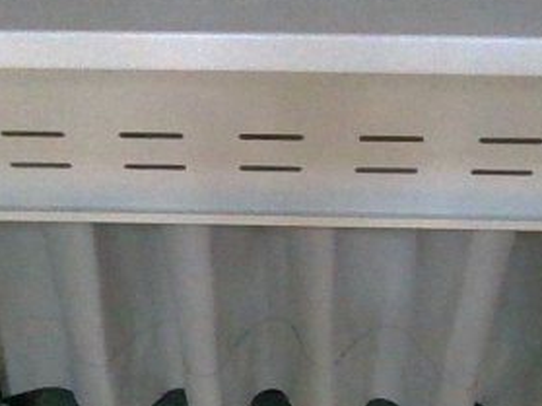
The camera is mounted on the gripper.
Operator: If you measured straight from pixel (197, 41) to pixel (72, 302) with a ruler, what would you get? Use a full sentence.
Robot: Going straight from pixel (197, 41) to pixel (72, 302) covers 380mm.
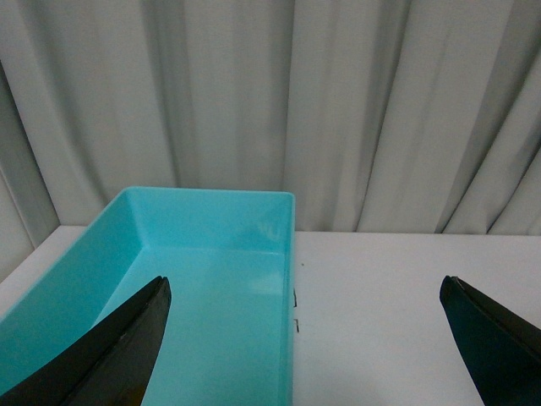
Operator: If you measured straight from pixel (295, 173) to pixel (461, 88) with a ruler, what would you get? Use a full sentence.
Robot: Going straight from pixel (295, 173) to pixel (461, 88) covers 237mm.
